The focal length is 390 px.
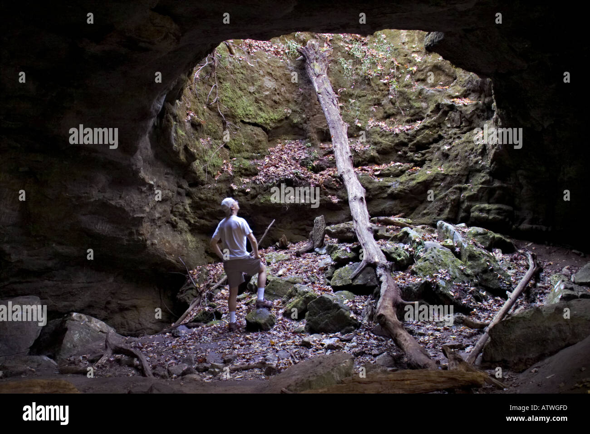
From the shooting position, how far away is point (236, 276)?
272 inches

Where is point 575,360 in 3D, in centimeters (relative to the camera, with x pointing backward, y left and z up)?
(-363, -259, -133)

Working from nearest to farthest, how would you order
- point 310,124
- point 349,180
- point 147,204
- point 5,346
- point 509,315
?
point 509,315
point 5,346
point 147,204
point 349,180
point 310,124

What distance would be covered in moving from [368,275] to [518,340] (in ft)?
11.2

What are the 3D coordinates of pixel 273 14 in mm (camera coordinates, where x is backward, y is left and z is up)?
(-4371, 235, 2250)

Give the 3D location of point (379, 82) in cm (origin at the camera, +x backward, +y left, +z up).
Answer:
(-1321, -283, 453)

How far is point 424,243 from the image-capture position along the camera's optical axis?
8.30 m

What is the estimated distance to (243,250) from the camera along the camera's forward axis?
22.3 feet

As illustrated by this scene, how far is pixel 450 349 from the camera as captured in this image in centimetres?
489

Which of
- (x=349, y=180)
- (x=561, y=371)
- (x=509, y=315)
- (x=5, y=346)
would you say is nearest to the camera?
(x=561, y=371)

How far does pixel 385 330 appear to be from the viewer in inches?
219

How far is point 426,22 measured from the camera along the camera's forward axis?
4.83 m

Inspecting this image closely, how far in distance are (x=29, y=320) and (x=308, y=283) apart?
16.7 feet

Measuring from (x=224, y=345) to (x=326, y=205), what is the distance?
6050mm

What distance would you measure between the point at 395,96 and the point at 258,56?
4737mm

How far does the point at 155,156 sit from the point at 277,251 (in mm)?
3903

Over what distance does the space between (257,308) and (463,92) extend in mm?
8969

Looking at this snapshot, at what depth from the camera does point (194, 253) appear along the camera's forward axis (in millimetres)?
9977

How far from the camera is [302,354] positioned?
5.49m

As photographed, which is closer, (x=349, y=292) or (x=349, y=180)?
(x=349, y=292)

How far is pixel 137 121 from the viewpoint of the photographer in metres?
6.58

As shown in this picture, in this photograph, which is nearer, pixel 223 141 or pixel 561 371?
pixel 561 371

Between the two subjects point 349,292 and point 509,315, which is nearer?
point 509,315
